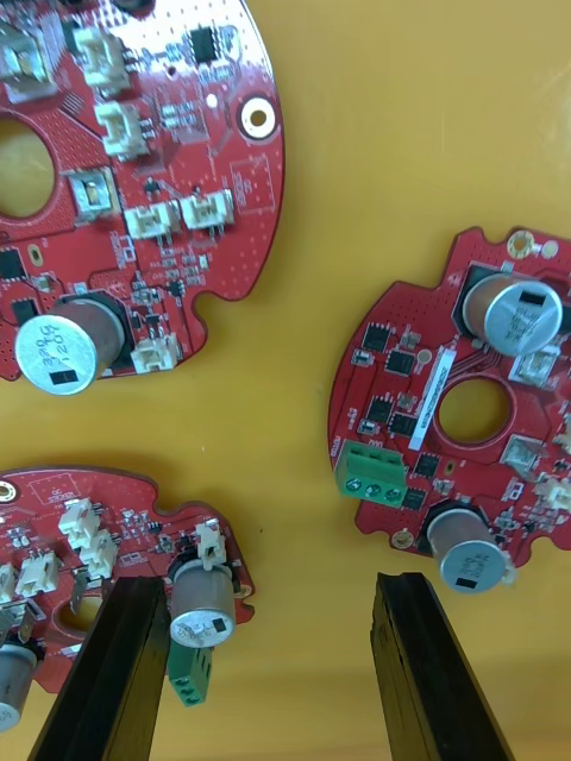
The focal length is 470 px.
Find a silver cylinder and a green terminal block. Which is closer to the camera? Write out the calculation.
Silver cylinder: at (64, 350), depth ≈ 8.6 cm
Green terminal block: at (362, 471), depth ≈ 11.4 cm
Depths: 8.6 < 11.4
Closer to the camera: silver cylinder
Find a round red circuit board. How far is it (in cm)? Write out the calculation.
Pixel: (205, 101)
Opposite edges: (54, 190), (281, 190)
Size in pixels = 281 - 54 = 227 px
Actual size ≈ 4.5 cm
Distance = focal length * actual size / size in pixels = 470 * 4.5 / 227 = 9.3 cm
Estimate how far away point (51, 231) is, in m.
0.10
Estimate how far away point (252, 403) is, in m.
0.12
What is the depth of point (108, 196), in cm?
9.1
